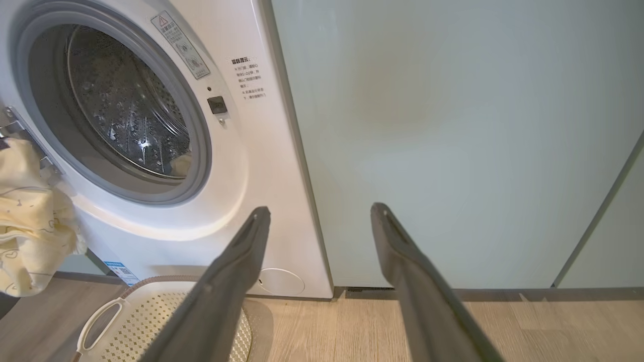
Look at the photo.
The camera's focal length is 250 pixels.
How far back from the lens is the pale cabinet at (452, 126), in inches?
11.3
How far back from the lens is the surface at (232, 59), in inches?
10.7
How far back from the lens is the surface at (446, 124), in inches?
11.3
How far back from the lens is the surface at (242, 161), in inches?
14.5
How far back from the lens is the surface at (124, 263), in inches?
23.6
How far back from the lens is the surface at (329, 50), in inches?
10.0
